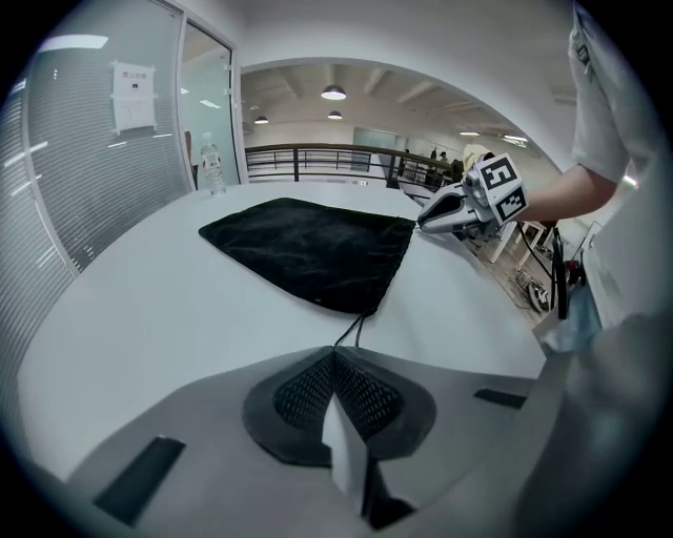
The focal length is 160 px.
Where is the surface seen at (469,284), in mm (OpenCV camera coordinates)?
(194, 21, 186)

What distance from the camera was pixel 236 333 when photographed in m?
0.123

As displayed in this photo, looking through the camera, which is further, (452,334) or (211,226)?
(211,226)

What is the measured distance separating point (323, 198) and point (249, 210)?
8.17 inches

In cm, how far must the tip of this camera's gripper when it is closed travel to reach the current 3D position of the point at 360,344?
2.2

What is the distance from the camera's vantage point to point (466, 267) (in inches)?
8.53

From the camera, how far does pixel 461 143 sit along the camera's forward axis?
363.0 cm

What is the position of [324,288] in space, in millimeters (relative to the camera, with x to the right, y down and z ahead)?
(-9, 19, 157)

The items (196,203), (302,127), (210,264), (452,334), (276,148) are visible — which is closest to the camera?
(452,334)

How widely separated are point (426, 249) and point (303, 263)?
20.5 cm

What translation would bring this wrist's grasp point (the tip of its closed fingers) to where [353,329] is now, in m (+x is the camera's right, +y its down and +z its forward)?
(0.010, 0.000, 0.025)

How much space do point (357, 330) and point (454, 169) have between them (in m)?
1.692

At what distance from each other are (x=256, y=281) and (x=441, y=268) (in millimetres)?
254

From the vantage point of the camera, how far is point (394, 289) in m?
0.175

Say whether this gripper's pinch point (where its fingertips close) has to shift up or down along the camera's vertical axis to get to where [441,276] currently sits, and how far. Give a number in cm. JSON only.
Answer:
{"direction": "up", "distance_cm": 4.3}

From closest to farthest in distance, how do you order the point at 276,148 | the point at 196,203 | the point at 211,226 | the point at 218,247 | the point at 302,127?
1. the point at 218,247
2. the point at 211,226
3. the point at 196,203
4. the point at 276,148
5. the point at 302,127

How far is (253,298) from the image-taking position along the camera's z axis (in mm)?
154

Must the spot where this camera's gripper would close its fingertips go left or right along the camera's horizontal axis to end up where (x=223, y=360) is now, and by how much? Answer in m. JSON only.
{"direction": "left", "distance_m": 0.097}

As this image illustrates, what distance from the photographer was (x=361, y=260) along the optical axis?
197 millimetres

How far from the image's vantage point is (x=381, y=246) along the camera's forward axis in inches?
8.86

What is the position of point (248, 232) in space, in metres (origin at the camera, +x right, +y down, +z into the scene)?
(-0.144, -0.063, 0.248)

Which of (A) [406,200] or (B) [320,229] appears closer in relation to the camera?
(B) [320,229]

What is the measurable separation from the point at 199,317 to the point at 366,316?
167mm

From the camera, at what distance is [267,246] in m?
0.218

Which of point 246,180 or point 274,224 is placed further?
point 246,180

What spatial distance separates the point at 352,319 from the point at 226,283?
0.150 metres

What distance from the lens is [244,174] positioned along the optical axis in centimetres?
178.9
